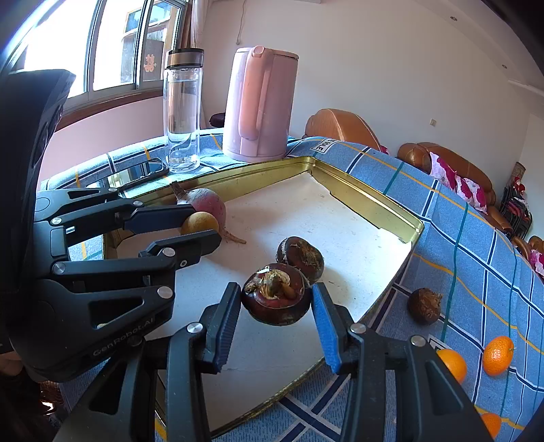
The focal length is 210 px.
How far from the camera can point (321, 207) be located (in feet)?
0.880

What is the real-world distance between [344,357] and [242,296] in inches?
2.69

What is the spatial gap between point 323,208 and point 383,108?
2.475 meters

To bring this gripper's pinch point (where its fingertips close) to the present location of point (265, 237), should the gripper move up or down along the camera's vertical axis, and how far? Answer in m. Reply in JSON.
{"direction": "up", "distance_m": 0.033}

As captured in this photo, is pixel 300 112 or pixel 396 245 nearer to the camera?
pixel 396 245

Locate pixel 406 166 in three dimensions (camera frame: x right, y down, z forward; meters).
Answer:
(0.253, -0.131, 0.329)

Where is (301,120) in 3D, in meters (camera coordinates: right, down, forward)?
(0.307, -1.301, 2.134)

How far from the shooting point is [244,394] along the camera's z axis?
98mm

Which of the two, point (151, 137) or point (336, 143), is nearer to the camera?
point (336, 143)

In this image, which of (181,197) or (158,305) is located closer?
(158,305)

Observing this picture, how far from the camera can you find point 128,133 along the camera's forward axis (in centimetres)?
106.3

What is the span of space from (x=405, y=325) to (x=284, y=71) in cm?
40.1

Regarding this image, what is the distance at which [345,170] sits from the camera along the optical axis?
0.351m

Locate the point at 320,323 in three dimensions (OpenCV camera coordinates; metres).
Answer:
(0.023, 0.044, 0.095)

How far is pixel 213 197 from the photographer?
0.177 metres

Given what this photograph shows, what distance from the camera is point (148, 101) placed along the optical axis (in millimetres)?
1107

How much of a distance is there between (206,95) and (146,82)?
3.157 feet

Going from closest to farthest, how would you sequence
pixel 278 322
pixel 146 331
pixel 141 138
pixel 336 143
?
pixel 146 331
pixel 278 322
pixel 336 143
pixel 141 138

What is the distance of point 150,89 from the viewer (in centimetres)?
112.9

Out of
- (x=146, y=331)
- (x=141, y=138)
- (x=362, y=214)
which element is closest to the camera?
(x=146, y=331)

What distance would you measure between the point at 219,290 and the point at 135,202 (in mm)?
93

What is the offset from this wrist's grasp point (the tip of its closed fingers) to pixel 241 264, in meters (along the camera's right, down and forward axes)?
(-0.030, -0.010, 0.052)

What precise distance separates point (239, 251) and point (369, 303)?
0.127m

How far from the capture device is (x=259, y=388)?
0.102 meters

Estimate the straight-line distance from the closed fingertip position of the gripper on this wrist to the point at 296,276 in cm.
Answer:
2.1

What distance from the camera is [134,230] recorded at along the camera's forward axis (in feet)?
0.388

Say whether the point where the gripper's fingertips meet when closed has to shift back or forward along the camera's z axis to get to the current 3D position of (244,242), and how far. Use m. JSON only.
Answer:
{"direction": "forward", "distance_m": 0.072}
